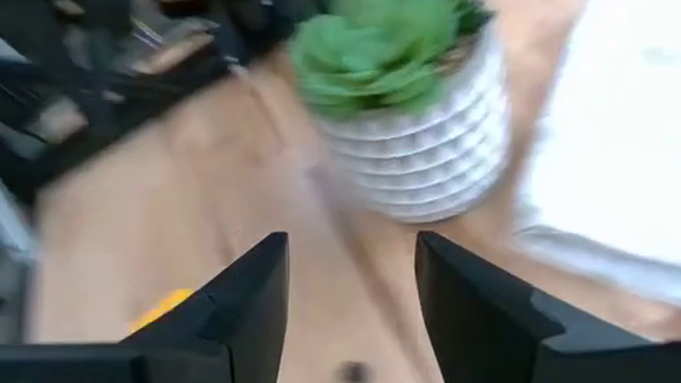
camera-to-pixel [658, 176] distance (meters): 0.288
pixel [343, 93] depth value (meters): 0.249
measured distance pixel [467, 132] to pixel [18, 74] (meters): 0.502
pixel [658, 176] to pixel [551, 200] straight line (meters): 0.064
